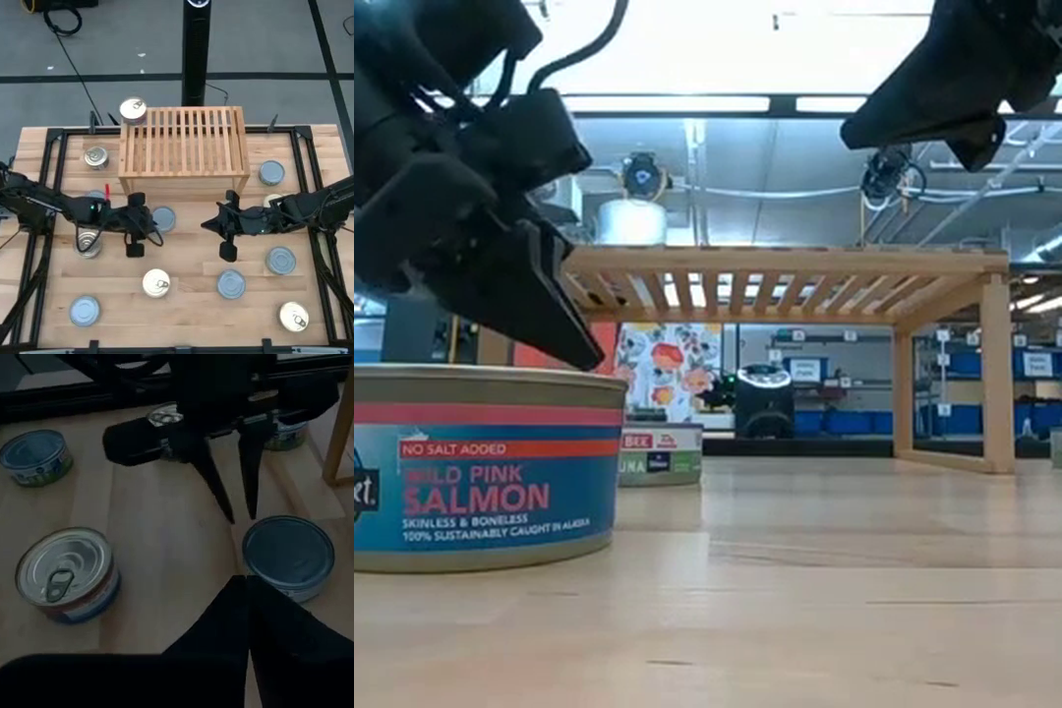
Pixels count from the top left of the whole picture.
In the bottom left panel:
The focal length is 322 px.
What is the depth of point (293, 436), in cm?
43.0
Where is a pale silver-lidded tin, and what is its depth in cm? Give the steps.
Position in the image: (287, 555)
Endpoints: (250, 527), (327, 577)
Size in the image = sqrt((327 - 250)^2 + (577 - 527)^2) = 92 px
Actual size ≈ 8.4 cm
Distance = focal length * actual size / size in the image = 322 * 8.4 / 92 = 29.4 cm
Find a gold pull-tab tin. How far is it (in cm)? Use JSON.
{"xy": [57, 572], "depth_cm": 28.3}
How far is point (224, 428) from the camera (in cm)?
26.4
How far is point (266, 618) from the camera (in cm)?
7.6
